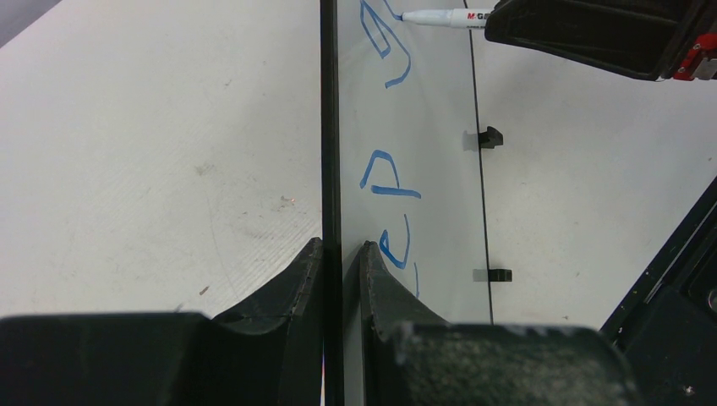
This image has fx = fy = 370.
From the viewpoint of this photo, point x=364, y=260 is 0.117 meters away.
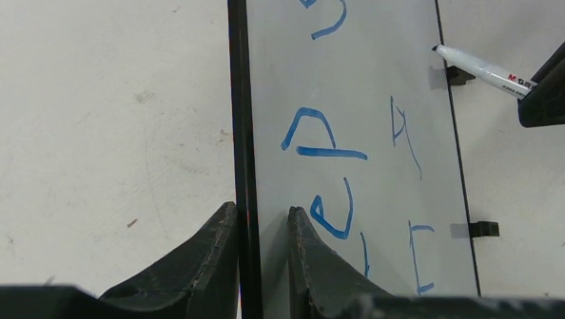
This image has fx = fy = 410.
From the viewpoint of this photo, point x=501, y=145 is 0.398 meters away.
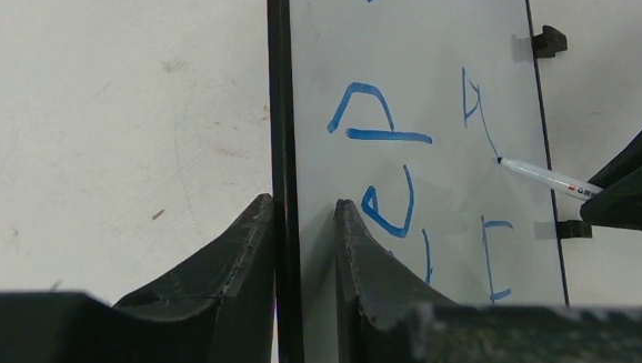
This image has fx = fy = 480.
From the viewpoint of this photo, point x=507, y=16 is 0.328 meters away.
